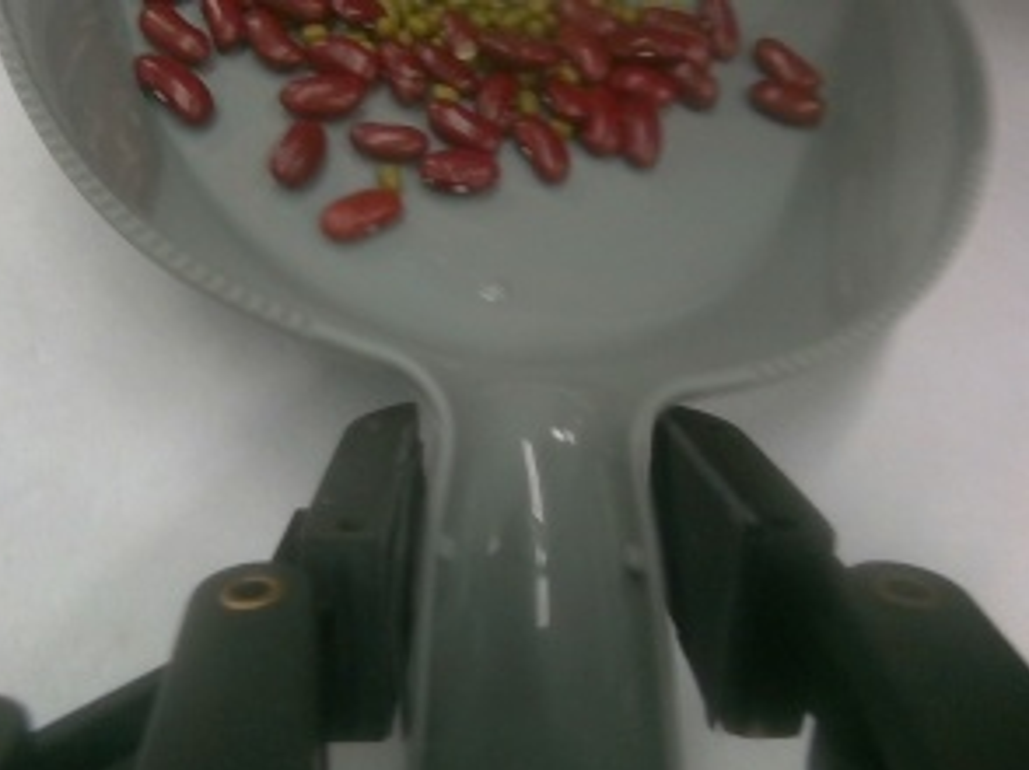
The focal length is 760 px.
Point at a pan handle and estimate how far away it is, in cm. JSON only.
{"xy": [540, 666], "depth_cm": 7.9}
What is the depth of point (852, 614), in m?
0.064
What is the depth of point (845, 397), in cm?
14.3
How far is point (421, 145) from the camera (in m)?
0.144
